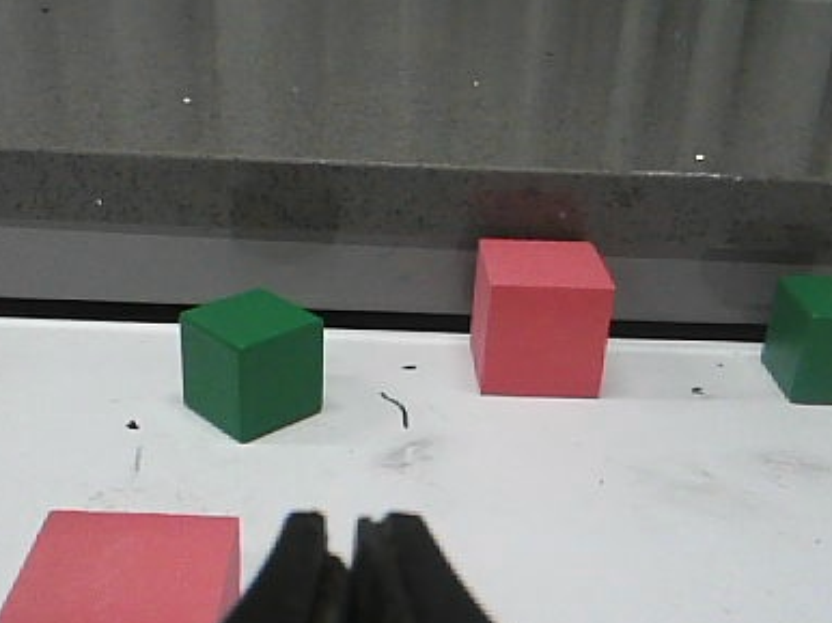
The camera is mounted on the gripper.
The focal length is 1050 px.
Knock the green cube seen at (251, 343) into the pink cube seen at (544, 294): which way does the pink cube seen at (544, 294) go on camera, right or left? right
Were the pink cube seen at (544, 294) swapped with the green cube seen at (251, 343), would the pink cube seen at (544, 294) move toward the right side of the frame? no
